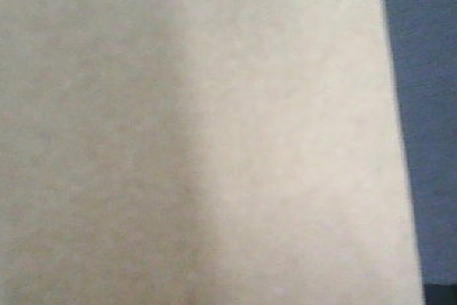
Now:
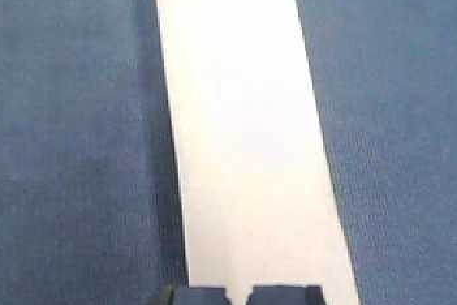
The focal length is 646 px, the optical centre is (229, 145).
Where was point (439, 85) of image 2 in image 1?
[436, 59]
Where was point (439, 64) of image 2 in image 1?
[439, 28]
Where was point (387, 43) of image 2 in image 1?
out of view
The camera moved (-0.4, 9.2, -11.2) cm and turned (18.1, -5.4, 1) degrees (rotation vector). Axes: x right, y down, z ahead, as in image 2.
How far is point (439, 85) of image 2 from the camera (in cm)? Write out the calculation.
Same point in image 1: (436, 59)
Lens distortion: small
Without the rotation = (436, 59) rotated by (-18.1, 5.4, -1) degrees = (508, 261)
Shift in y = 261 − 85 = 176 px
Pixels from centre = 261 − 145 = 116 px
Depth = (focal length × move down − pixels from centre × move ahead) ÷ shift = (646 × 9.2 − 116 × (-11.2)) ÷ 176 = (5943.2 − (-1299.2)) ÷ 176 = 7242.4 ÷ 176 = 41.1 cm
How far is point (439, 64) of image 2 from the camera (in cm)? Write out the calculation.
Same point in image 1: (439, 28)
Lens distortion: small
Without the rotation = (439, 28) rotated by (-18.1, 5.4, -1) degrees = (507, 229)
Shift in y = 229 − 64 = 165 px
Pixels from centre = 229 − 145 = 84 px
Depth = (focal length × move down − pixels from centre × move ahead) ÷ shift = (646 × 9.2 − 84 × (-11.2)) ÷ 165 = (5943.2 − (-940.8)) ÷ 165 = 6884 ÷ 165 = 41.7 cm
